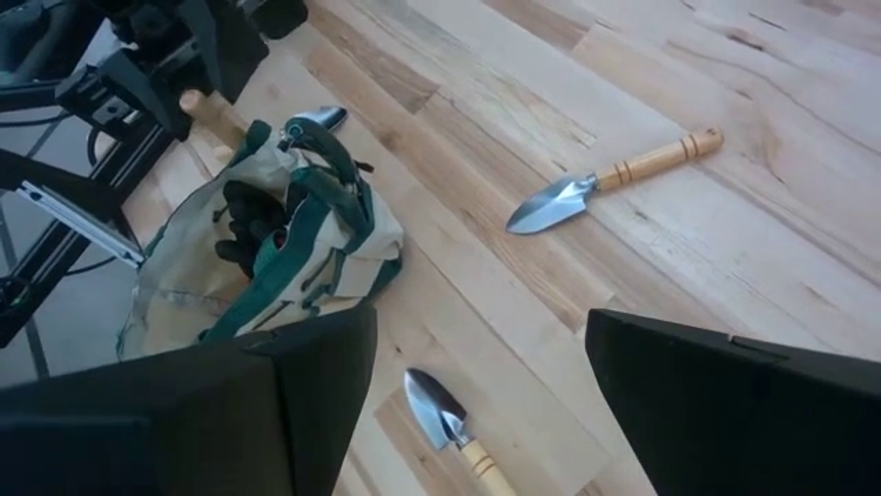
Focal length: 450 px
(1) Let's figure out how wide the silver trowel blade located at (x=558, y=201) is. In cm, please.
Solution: Roughly 3.1cm
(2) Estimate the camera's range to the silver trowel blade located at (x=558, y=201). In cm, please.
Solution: Roughly 37.0cm
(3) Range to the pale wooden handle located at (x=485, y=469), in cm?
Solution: Roughly 33.5cm
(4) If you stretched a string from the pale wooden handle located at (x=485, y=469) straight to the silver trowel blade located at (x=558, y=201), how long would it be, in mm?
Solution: Roughly 216mm
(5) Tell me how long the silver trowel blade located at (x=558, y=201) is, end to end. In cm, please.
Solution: Roughly 8.1cm
